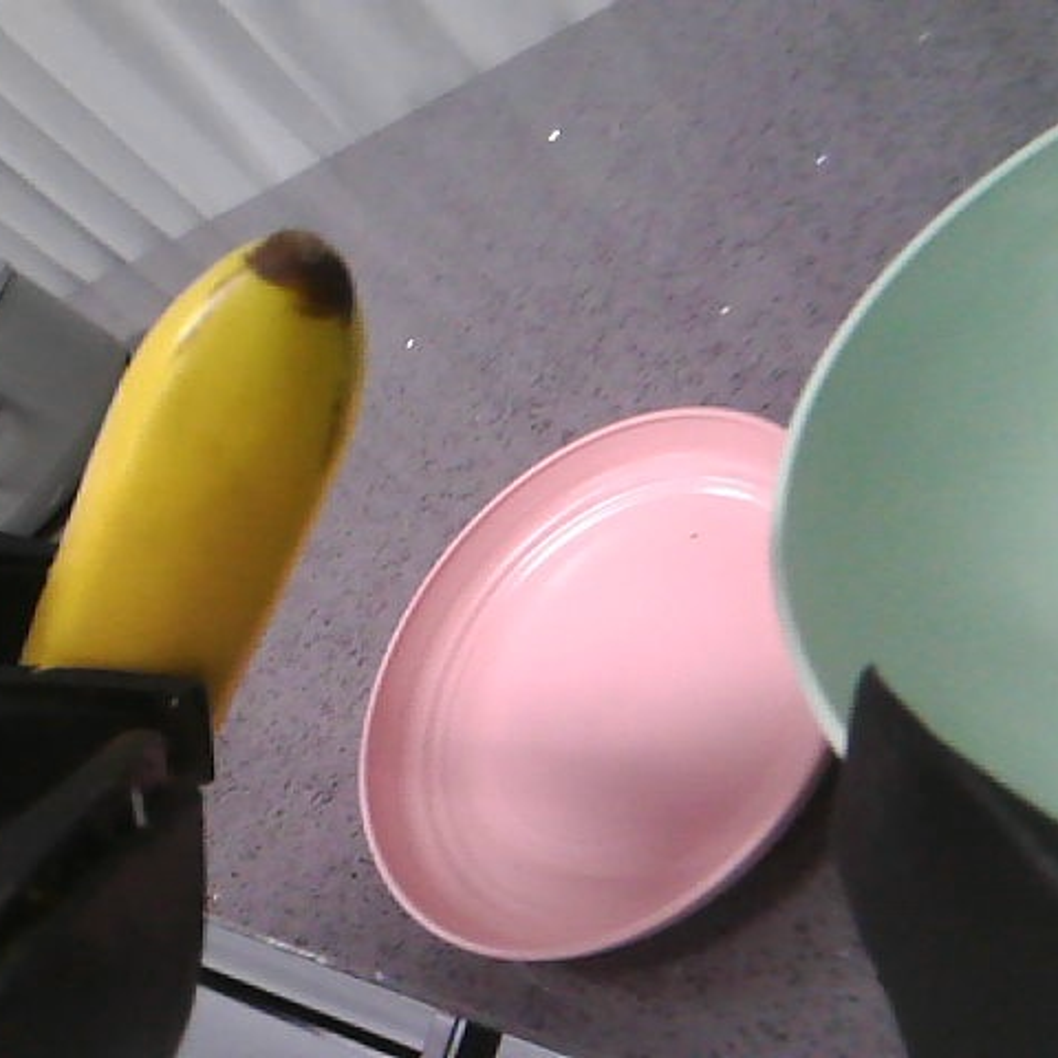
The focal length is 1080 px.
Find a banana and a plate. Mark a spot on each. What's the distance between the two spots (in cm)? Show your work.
Banana: at (228, 424), depth ≈ 16.3 cm
Plate: at (591, 737), depth ≈ 36.3 cm
Gap across the image ≈ 11.6 cm
Depth gap = 36.3 - 16.3 = 20.0 cm
Straight-line distance = √(gap across the image² + depth gap²) = √(11.6² + 20.0²) = 23.1 cm
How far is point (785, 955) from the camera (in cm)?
28.0
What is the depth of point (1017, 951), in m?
0.08
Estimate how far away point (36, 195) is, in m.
1.23
